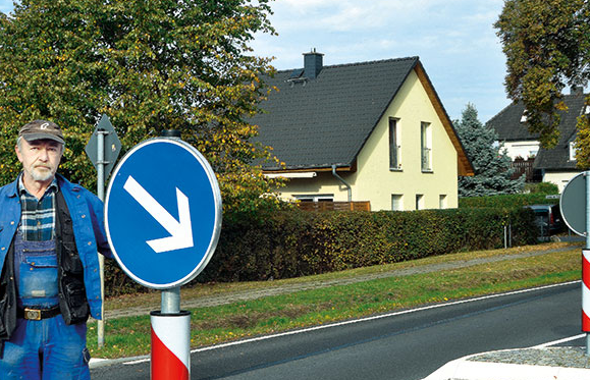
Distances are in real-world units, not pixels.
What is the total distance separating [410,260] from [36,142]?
24.9 metres

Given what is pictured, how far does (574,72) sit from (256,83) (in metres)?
14.4

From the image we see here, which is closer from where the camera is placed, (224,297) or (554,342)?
(554,342)

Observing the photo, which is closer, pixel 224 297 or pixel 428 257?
pixel 224 297

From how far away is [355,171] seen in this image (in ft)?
106

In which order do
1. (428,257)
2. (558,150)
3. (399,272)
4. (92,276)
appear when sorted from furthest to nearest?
(558,150) → (428,257) → (399,272) → (92,276)

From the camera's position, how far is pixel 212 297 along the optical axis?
17.7 metres

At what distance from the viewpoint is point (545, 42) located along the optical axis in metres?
28.3

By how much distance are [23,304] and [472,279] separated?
1759 cm

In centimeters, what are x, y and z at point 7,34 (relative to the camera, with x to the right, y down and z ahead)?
(-678, -368, 1980)

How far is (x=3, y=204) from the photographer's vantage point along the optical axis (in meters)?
4.17

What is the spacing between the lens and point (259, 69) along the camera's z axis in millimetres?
19994

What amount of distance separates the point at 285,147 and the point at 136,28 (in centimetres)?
1665

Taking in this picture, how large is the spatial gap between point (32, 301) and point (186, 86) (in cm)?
1547

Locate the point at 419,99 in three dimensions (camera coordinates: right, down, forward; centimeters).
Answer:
(561, -409, 3721)

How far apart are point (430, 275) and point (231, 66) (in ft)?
24.1

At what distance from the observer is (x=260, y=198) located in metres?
20.5

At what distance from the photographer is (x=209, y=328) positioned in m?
13.1

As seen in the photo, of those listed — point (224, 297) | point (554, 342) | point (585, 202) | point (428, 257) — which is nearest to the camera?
point (585, 202)

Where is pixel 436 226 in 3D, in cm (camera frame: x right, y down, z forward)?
(515, 134, 2997)

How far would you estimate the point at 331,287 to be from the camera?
61.9 feet

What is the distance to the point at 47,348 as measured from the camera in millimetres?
4082

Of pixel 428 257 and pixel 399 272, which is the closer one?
pixel 399 272
